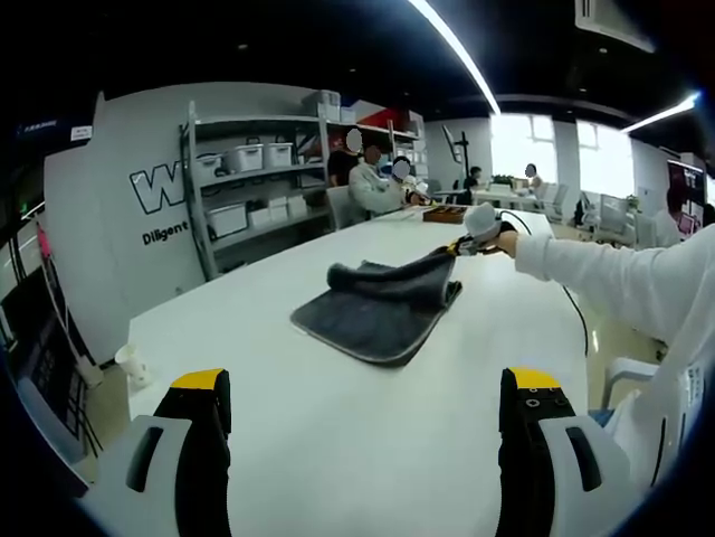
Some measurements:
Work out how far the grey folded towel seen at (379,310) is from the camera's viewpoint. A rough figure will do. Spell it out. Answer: Fifty-four centimetres.
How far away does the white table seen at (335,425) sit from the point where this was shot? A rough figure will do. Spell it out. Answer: Twenty-eight centimetres.
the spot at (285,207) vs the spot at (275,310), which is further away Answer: The spot at (285,207).
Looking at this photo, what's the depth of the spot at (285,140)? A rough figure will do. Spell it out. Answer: Two hundred sixty-eight centimetres.
